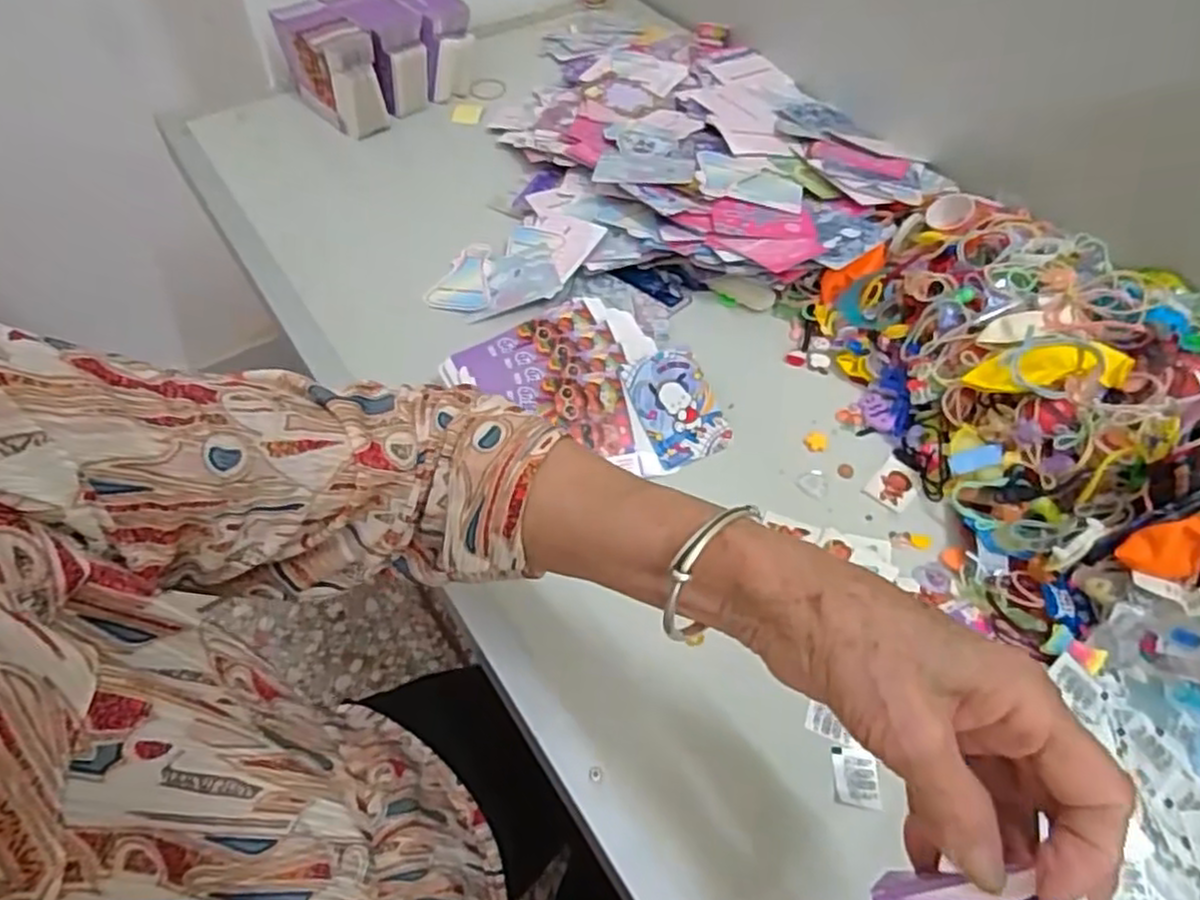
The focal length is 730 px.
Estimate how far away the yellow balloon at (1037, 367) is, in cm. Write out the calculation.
Endpoints: (967, 372), (1135, 363)
Physical span ≈ 11.2 cm
Span in pixels = sqrt((1135 - 967)^2 + (372 - 363)^2) = 168 px
Depth = focal length * physical span / span in pixels = 730 * 11.2 / 168 = 48.7 cm
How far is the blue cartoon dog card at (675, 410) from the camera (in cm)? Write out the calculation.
Endpoints: (650, 355), (699, 460)
Physical span ≈ 8.7 cm
Span in pixels = sqrt((699 - 650)^2 + (460 - 355)^2) = 116 px
Depth = focal length * physical span / span in pixels = 730 * 8.7 / 116 = 54.7 cm
